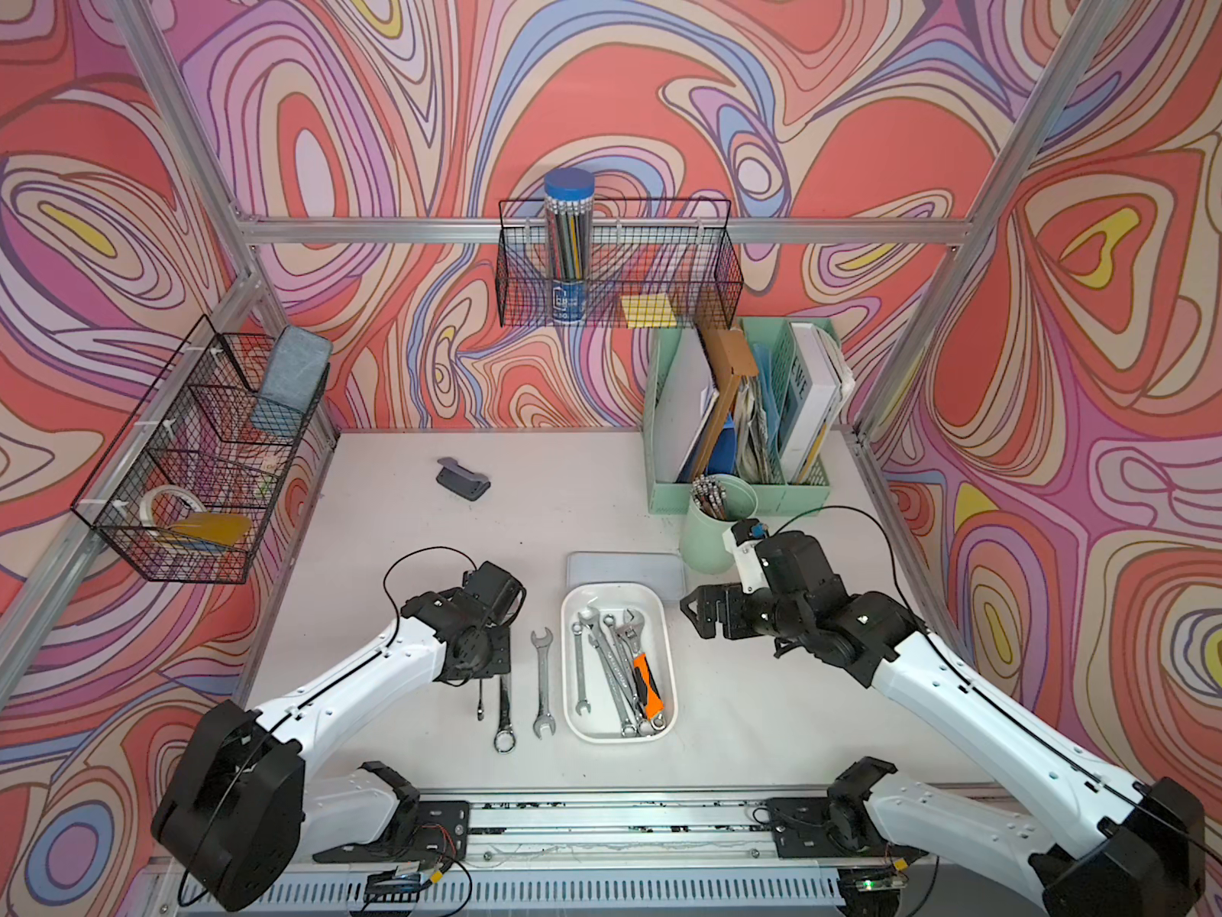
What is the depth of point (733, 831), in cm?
76.2
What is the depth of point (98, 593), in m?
0.67
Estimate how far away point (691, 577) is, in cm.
99.8
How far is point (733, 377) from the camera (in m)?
0.83
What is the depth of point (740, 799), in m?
0.79
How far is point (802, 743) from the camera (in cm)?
83.4
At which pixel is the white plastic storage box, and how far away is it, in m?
(657, 605), 0.892 m
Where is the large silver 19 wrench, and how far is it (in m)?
(590, 618), 0.937 m
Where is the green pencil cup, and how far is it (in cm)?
(717, 503), 89.3 cm
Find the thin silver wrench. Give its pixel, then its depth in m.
(577, 626), 0.930 m
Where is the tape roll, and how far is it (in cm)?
(145, 508), 66.8 cm
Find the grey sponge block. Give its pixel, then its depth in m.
(299, 360), 0.823 m
